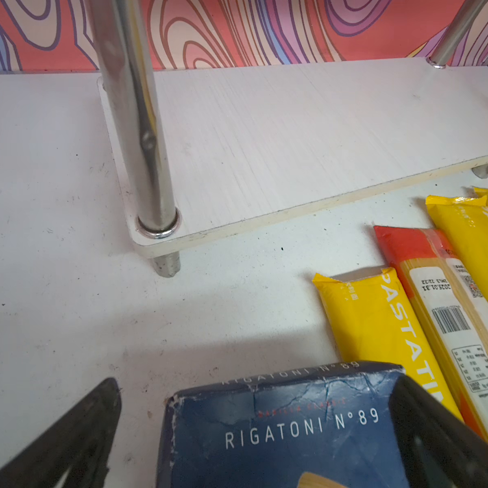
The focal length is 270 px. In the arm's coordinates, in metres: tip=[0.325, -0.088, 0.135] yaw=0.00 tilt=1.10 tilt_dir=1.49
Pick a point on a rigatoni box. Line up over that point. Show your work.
Rigatoni box: pixel (282, 431)
Where the gripper would land: (233, 413)
Offset right in the image ~ 0.026 m
Offset up in the image ~ -0.007 m
Image right, in the arm's axes = (cos(yaw), sin(yaw)) = (cos(0.00), sin(0.00)) = (1.000, 0.000)
Image up, in the arm's axes = (-sin(yaw), cos(yaw)) = (0.000, 1.000)
Move = offset right * image right + offset up * image up = 0.026 * (1.000, 0.000) + (-0.007) * (0.000, 1.000) = (0.026, -0.007) m
Goal = tip + move = (0.325, -0.088) + (0.026, -0.007) = (0.351, -0.095) m
Length of the move = sqrt(0.026**2 + (-0.007)**2) = 0.027 m
Lined up before moving (within 0.02 m)? 0.027 >= 0.02, so no
